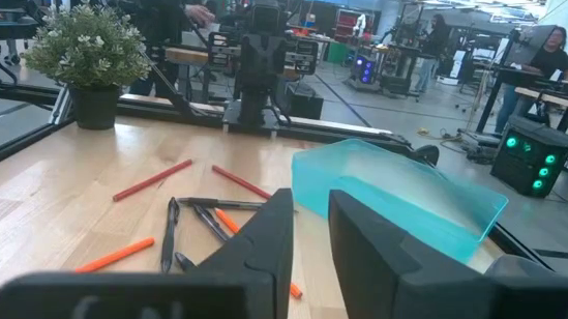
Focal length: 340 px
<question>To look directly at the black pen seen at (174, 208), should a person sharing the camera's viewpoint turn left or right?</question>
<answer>left</answer>
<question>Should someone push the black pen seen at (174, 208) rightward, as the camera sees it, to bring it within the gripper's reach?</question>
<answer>yes</answer>
